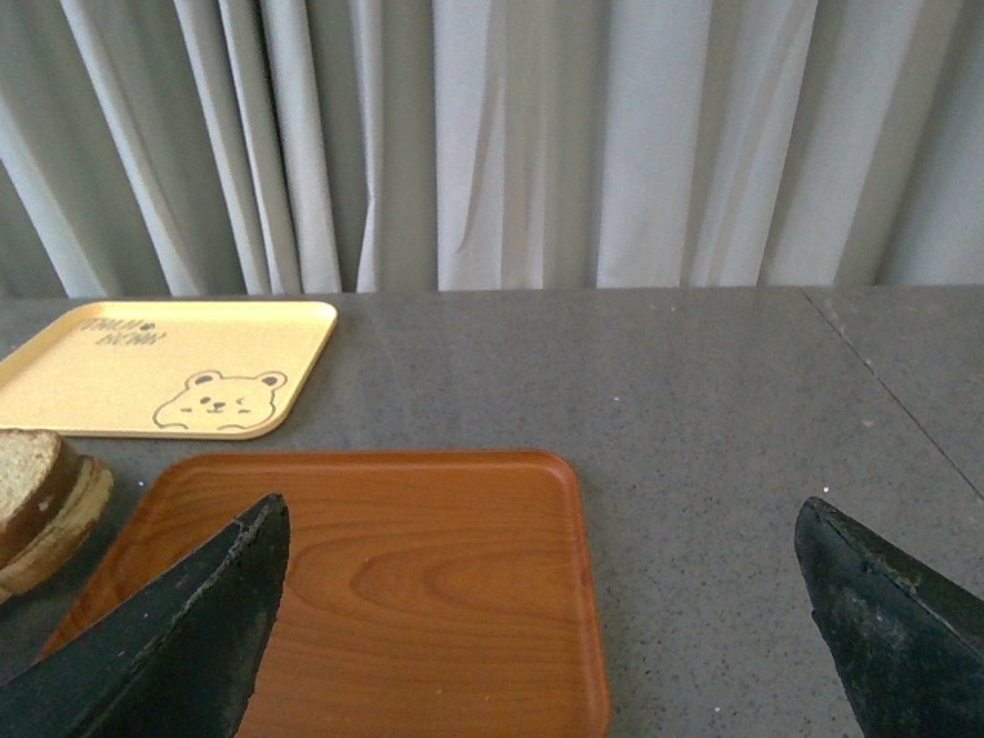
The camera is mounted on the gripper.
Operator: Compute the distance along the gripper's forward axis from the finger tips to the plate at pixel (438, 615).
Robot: The along-axis distance from the fingertips to the plate at pixel (438, 615) works out to 16.3 cm.
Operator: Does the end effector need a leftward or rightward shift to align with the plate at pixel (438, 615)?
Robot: The lateral correction needed for the plate at pixel (438, 615) is to the left.
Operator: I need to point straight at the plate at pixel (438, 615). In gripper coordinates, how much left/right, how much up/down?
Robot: The in-plane displacement from the gripper axis to the plate at pixel (438, 615) amounts to 4.0 cm to the left and 23.0 cm down.
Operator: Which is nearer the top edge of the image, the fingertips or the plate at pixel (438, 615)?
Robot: The fingertips are closer to the top edge than the plate at pixel (438, 615).
